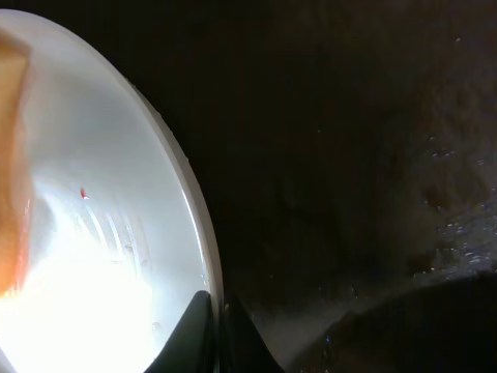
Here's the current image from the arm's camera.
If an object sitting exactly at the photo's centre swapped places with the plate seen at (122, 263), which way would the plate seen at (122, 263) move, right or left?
right

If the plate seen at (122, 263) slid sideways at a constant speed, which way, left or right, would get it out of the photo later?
right

